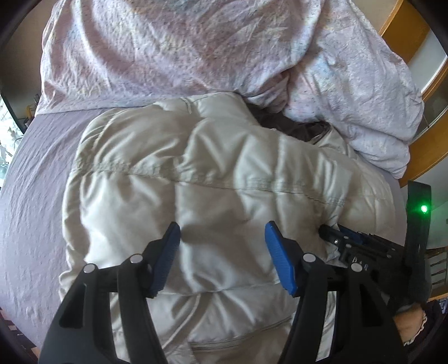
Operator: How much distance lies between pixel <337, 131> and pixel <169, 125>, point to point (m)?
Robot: The Euclidean distance from pixel <337, 131> to pixel <169, 125> measures 0.365 metres.
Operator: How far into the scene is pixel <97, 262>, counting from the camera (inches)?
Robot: In this image, the depth of pixel <97, 262> is roughly 4.4 inches.
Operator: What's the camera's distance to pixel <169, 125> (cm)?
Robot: The distance between the lens and pixel <169, 125> is 17.2 centimetres.
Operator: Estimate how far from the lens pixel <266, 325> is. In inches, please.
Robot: Pixel <266, 325> appears at a camera distance of 5.0 inches.
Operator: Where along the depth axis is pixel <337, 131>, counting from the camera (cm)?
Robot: Measured from the camera, pixel <337, 131> is 32.6 centimetres away.
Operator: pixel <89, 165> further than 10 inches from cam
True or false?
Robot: false
